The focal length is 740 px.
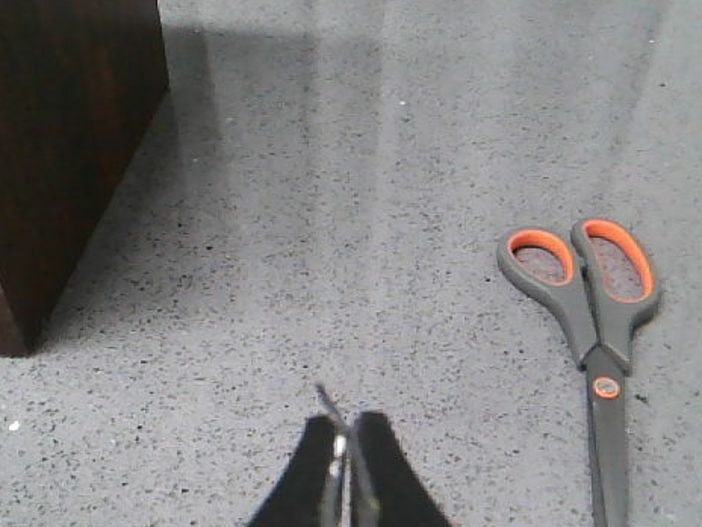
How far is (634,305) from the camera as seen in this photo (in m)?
0.354

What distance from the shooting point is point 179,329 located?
349 millimetres

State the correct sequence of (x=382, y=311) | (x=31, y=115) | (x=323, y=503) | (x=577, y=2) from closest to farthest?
(x=323, y=503) → (x=31, y=115) → (x=382, y=311) → (x=577, y=2)

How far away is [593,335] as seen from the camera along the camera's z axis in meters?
0.341

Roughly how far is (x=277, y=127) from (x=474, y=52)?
0.594 feet

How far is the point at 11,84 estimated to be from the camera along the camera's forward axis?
297 mm

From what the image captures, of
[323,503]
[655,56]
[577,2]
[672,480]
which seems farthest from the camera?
[577,2]

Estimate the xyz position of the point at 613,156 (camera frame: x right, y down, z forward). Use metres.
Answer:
(0.164, -0.067, 0.465)

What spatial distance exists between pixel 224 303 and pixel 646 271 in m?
0.211

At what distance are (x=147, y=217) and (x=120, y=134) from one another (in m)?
0.054

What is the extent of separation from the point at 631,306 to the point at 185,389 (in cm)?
21.0

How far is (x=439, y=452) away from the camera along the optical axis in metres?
0.302

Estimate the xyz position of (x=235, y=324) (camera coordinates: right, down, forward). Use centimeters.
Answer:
(-5.5, 2.9, 35.2)

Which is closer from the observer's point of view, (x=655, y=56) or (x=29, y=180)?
(x=29, y=180)

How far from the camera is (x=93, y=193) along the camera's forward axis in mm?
393

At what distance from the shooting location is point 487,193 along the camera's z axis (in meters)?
0.436

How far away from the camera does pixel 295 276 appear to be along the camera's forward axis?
1.242 ft

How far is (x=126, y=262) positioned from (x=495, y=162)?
22.8 cm

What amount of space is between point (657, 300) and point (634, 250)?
3.8cm

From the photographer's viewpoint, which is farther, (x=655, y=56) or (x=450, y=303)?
(x=655, y=56)

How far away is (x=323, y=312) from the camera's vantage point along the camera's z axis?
359 mm

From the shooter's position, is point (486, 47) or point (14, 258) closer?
point (14, 258)

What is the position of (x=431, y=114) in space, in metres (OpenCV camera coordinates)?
(0.055, -0.101, 0.500)
